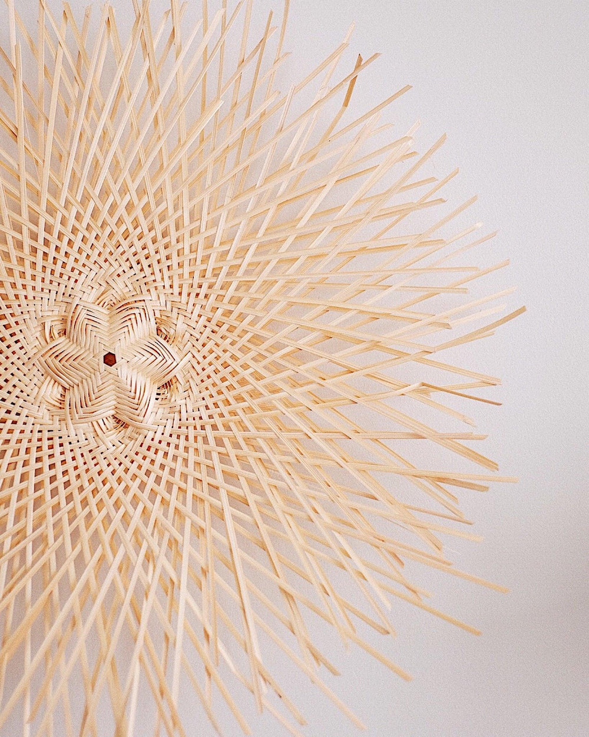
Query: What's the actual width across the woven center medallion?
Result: 10.5 centimeters
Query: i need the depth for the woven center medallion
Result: 73.8 centimeters
